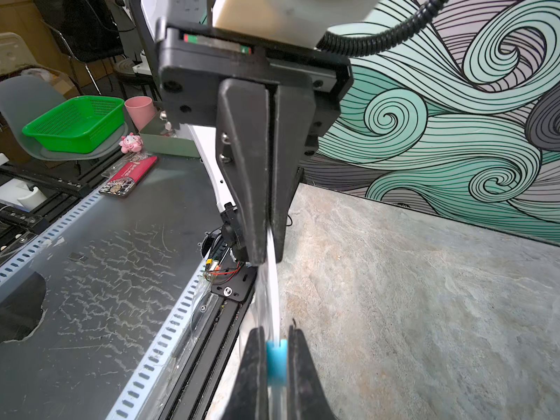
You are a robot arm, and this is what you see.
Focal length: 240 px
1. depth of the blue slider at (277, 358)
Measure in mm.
85 millimetres
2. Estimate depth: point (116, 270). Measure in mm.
486 millimetres
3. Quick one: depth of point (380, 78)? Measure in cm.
50.4 centimetres
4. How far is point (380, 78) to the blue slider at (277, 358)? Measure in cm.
56.6 centimetres
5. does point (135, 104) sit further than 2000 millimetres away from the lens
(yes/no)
no
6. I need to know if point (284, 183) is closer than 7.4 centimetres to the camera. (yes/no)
no
